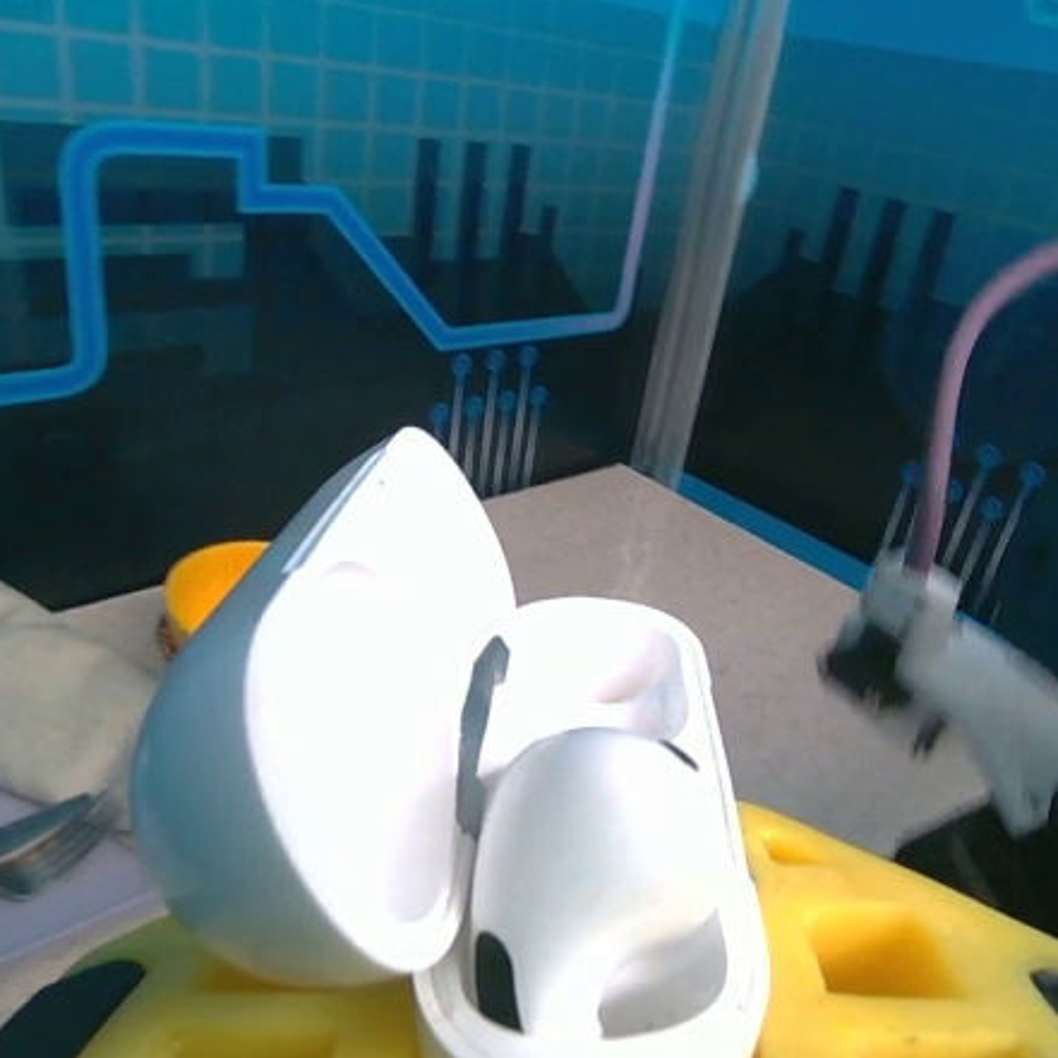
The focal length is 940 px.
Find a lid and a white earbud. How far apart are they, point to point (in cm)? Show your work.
Lid: pixel (385, 608), depth ≈ 6.5 cm
White earbud: pixel (603, 860), depth ≈ 5.1 cm
Difference in the image plane ≈ 1.9 cm
Depth difference = 6.5 − 5.1 = 1.4 cm
Distance = √(difference in the image plane² + depth difference²) = √(1.9² + 1.4²) = 2.4 cm
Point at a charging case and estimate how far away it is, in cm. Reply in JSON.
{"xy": [305, 840], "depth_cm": 4.3}
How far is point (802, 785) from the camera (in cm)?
55.4
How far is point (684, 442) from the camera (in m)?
0.954
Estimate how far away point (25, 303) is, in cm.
51.1
